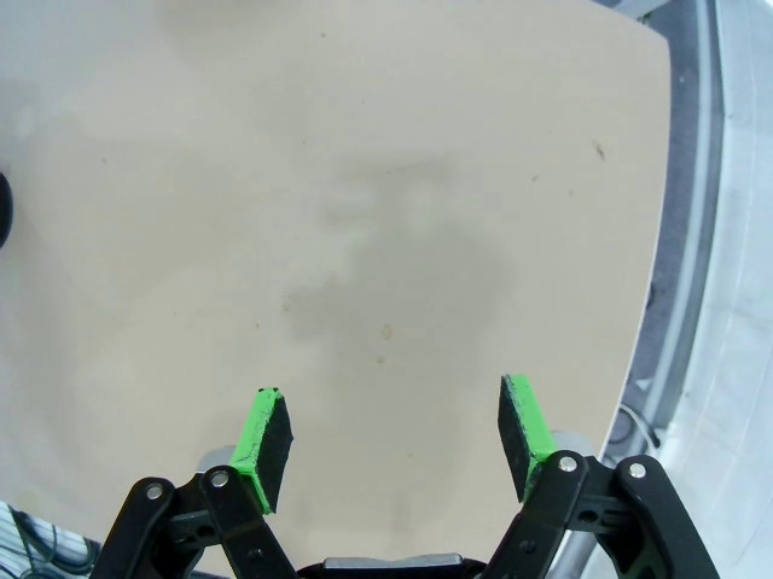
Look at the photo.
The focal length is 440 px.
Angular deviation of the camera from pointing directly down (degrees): 10
